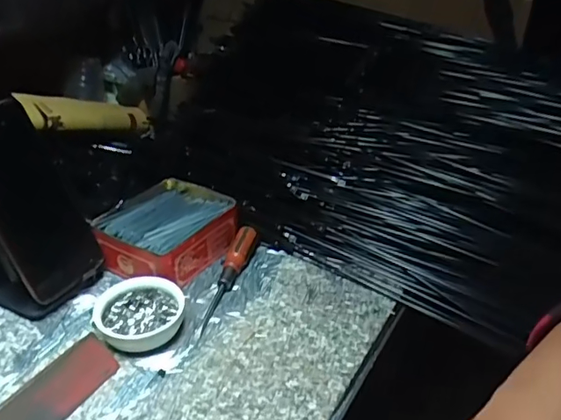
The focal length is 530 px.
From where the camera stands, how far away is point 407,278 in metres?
0.509

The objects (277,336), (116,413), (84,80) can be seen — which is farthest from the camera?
(84,80)

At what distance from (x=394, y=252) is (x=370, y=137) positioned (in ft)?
0.473

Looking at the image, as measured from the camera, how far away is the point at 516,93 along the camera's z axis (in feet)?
1.948

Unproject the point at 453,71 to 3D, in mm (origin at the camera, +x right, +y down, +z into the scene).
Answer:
(211, -169, 644)

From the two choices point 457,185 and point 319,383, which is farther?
point 457,185

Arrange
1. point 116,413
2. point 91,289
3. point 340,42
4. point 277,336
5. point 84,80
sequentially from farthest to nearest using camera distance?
point 84,80, point 340,42, point 91,289, point 277,336, point 116,413

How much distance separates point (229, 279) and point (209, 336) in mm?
70

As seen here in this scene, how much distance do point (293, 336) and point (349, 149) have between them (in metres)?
0.245

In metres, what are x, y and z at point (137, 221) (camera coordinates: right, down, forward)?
(-0.143, 0.012, 0.527)

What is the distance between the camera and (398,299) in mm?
494

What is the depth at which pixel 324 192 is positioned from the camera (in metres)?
0.587

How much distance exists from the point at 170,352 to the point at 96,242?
0.467 ft

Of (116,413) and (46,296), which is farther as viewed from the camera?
(46,296)

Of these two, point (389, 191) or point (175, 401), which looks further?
point (389, 191)

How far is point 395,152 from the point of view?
59.1 cm

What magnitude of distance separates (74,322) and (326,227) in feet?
0.854

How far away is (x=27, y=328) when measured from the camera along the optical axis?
1.495 feet

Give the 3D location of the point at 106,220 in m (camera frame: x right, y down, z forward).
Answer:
(-0.172, 0.011, 0.522)

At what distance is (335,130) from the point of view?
62.0cm

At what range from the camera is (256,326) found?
0.460 metres

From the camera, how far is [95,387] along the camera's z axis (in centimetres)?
40.1

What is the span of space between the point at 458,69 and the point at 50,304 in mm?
527
